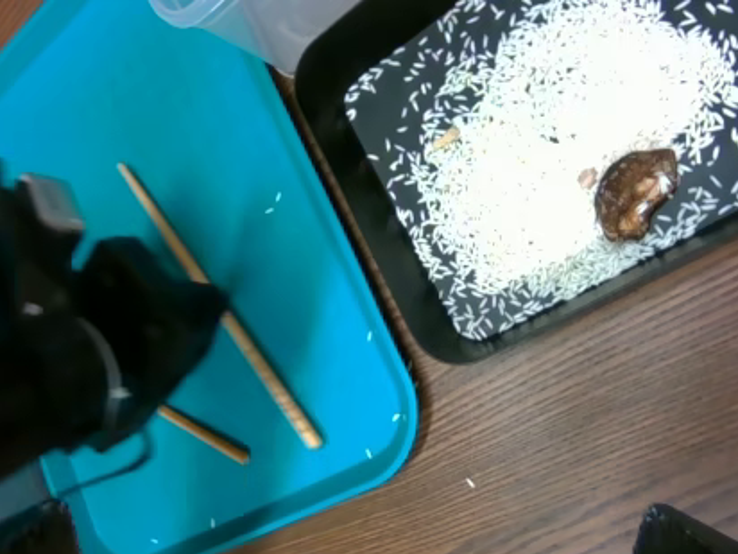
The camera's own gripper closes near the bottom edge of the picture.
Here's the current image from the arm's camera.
Query: lateral/vertical alignment correction for the black tray at column 396, row 29
Result: Just 22 mm right and 84 mm up.
Query: Along the direction of approach, how far does the black tray at column 396, row 29 lie ahead of the tips?
Result: About 279 mm along the axis.
